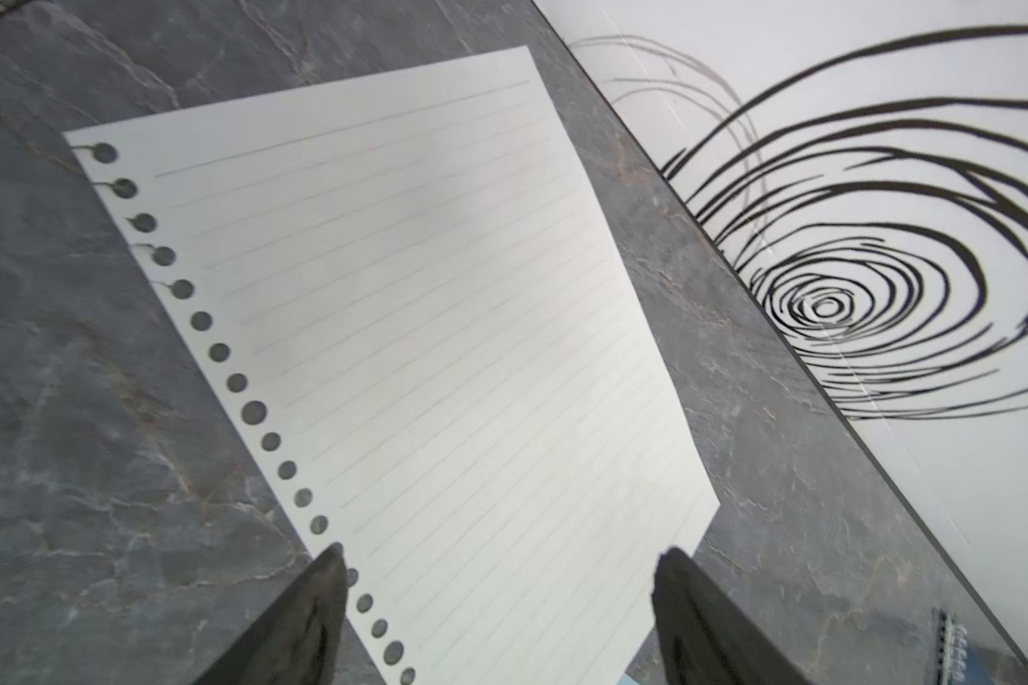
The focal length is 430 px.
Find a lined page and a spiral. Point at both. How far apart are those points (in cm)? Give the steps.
Lined page: at (368, 238), depth: about 15.3 cm
Spiral: at (915, 219), depth: about 25.4 cm
Difference across the image: about 29.1 cm
Depth difference = 25.4 - 15.3 = 10.1 cm
Total distance = sqrt(difference across the image^2 + depth difference^2) = sqrt(29.1^2 + 10.1^2) = 30.8 cm
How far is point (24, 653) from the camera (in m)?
0.10
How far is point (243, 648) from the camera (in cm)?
6.5
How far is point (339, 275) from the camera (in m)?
0.14
